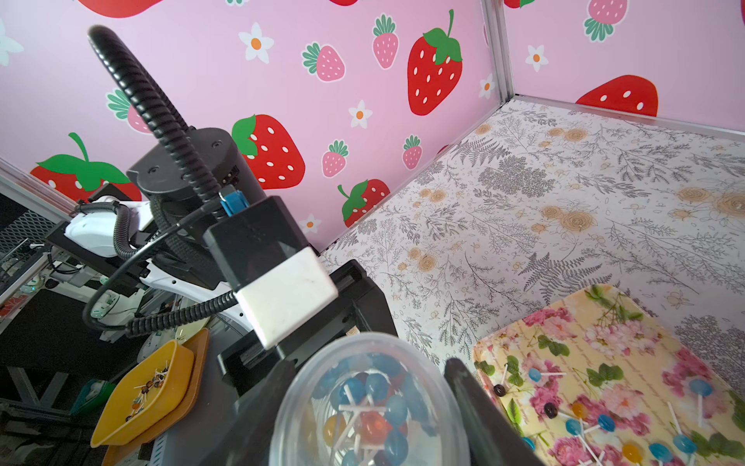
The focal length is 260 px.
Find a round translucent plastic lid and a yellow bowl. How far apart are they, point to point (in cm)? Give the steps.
Round translucent plastic lid: pixel (355, 423), depth: about 8.0 cm
Yellow bowl: pixel (115, 431), depth: about 59.5 cm
Gap in the image plane: about 68.7 cm
Depth gap = 59.5 - 8.0 = 51.5 cm
Total distance = sqrt(gap in the image plane^2 + depth gap^2) = sqrt(68.7^2 + 51.5^2) = 85.9 cm
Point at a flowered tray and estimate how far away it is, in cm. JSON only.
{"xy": [629, 369], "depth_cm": 30.7}
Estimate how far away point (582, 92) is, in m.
0.603
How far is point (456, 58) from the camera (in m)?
0.695
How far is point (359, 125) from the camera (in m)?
0.681
